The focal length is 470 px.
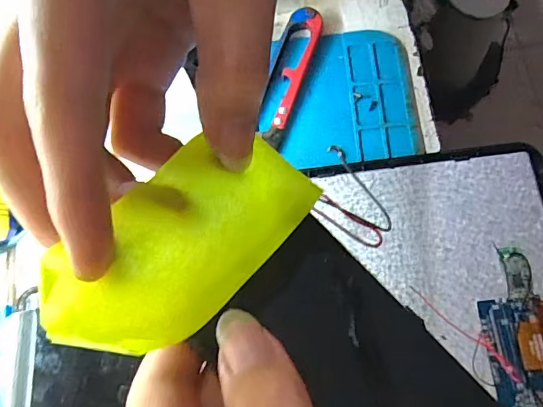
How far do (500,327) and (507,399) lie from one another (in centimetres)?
3.1

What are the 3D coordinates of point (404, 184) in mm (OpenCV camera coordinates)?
(69, -10, 241)

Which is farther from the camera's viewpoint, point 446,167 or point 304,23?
point 304,23

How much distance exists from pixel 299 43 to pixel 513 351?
0.202 m

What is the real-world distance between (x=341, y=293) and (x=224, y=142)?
0.214 ft

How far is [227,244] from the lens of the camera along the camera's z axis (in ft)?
0.500

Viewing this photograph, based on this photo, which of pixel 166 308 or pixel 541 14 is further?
pixel 541 14

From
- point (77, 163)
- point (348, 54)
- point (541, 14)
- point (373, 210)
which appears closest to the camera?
point (77, 163)

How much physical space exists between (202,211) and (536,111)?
1.209 meters

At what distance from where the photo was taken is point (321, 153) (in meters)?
0.256

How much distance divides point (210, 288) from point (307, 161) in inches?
4.86

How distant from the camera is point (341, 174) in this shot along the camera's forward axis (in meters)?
0.247

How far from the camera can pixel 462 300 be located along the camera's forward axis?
219mm

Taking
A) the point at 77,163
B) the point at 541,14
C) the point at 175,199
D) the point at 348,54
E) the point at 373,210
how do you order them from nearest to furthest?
the point at 77,163
the point at 175,199
the point at 373,210
the point at 348,54
the point at 541,14

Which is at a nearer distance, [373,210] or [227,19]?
[227,19]

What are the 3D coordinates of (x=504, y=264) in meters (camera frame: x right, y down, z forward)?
(0.111, 0.029, 0.221)

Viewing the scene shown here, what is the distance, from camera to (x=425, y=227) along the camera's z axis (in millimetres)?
233

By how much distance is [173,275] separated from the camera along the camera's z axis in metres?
0.144

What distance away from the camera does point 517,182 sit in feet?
0.774

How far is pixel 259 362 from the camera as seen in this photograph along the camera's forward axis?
13.8 cm

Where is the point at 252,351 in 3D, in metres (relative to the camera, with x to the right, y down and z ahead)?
(-0.006, 0.045, 0.142)

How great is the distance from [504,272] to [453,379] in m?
0.084

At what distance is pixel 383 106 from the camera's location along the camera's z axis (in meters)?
0.263
